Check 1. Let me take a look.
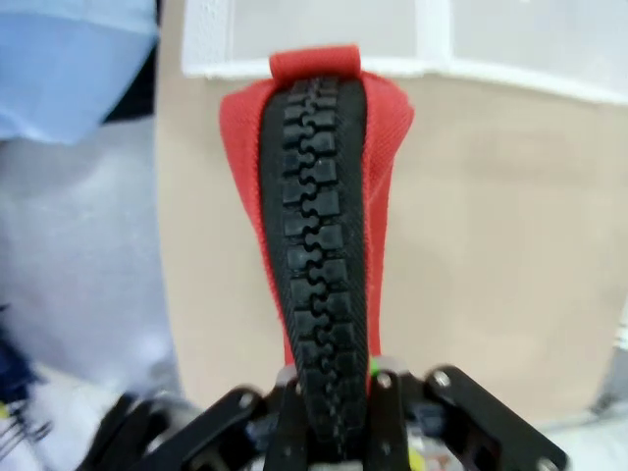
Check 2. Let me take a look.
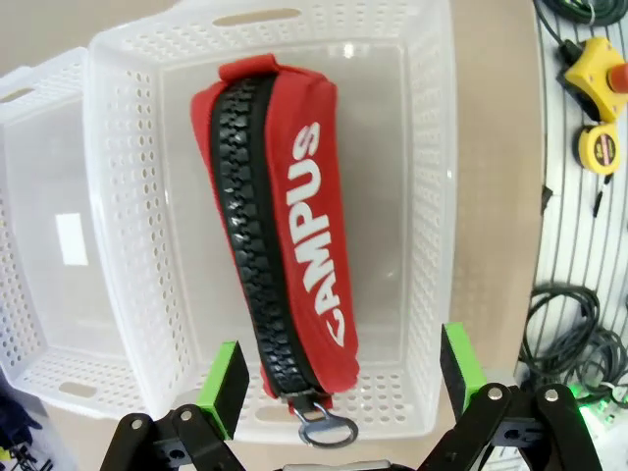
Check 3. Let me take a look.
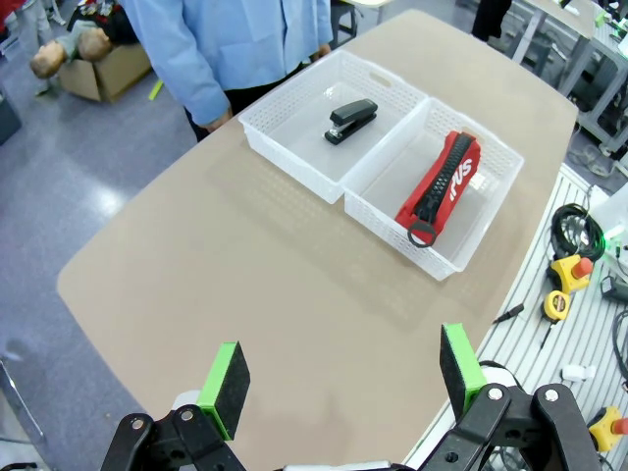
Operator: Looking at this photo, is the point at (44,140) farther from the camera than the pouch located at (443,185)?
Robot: Yes.
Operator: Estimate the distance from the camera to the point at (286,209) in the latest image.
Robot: Approximately 0.579 meters.
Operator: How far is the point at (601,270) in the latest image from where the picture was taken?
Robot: Approximately 0.705 meters.
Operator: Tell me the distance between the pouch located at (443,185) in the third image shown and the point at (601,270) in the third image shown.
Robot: Approximately 0.607 meters.
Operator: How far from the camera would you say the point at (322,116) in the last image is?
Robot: Approximately 0.674 meters.
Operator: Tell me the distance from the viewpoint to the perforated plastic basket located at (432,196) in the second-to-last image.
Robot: Approximately 0.204 meters.
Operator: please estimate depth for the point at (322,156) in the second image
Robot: Approximately 0.198 meters.
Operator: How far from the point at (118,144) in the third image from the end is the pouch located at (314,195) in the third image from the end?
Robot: Approximately 1.557 meters.
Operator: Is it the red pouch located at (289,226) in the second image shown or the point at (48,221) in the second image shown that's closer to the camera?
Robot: The red pouch located at (289,226) in the second image shown.
